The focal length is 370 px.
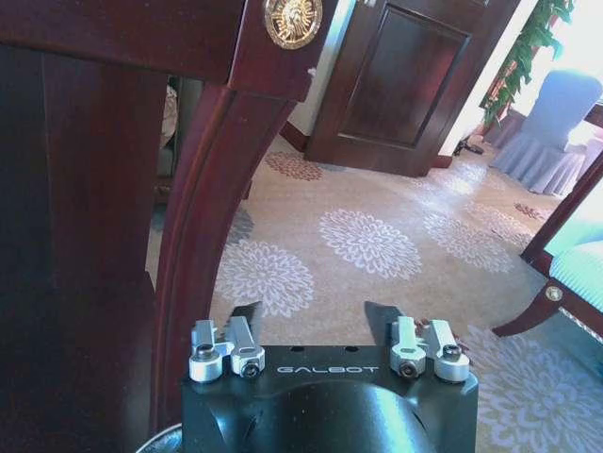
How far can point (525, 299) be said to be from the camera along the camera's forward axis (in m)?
1.49

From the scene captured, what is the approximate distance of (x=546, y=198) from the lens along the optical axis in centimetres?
287.2

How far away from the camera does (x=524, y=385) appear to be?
3.539 feet

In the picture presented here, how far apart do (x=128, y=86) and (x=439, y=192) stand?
6.409ft

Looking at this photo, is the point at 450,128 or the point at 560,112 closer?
the point at 450,128

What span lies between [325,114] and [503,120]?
2790 mm

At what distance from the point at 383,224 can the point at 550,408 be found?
2.861 feet

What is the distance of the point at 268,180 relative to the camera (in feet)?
5.37

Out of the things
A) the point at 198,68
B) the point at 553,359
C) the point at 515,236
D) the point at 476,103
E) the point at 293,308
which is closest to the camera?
the point at 198,68

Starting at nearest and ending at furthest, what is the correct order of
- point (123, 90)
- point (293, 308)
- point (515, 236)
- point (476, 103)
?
point (123, 90) < point (293, 308) < point (515, 236) < point (476, 103)

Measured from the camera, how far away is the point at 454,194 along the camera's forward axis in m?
2.25

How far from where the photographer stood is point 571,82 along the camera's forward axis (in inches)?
103.05

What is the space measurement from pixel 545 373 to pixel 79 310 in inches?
52.08

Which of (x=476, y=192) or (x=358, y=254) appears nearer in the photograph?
(x=358, y=254)

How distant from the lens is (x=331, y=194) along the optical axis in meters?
1.72

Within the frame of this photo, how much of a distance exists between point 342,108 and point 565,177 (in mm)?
2241

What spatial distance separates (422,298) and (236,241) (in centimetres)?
66.9

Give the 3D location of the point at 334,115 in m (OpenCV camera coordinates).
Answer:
(0.187, -0.578, 1.881)

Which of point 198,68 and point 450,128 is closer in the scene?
point 198,68

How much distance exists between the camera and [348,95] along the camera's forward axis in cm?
184.0

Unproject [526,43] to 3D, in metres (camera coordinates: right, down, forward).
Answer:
(1.565, -1.263, 2.496)

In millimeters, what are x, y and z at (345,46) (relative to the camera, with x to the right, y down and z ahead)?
(222, -843, 1700)

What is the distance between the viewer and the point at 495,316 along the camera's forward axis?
1.32 metres
